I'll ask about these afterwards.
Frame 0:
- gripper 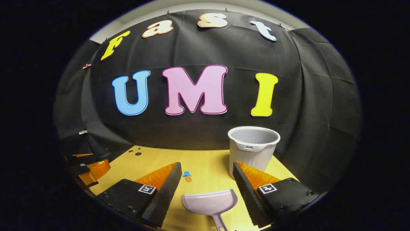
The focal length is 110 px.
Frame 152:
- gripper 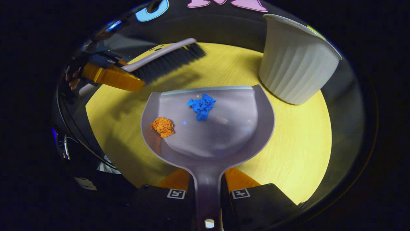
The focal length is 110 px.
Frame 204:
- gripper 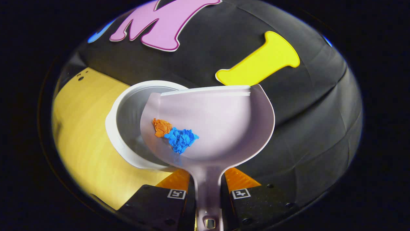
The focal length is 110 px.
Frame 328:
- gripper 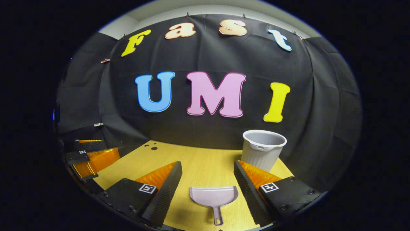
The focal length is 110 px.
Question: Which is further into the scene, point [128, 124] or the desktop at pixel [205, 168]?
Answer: point [128, 124]

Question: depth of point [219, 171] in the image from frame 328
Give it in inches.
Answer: ~19.9 in

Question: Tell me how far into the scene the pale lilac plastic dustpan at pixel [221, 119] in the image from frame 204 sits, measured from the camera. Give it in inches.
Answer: ~6.5 in

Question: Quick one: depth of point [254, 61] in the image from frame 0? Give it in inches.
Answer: ~20.8 in

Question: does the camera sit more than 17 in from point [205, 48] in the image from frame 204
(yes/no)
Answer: no

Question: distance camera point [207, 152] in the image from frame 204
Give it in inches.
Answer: ~5.7 in

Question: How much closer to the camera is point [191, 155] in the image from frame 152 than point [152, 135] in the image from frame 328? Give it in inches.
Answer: 25.2 in

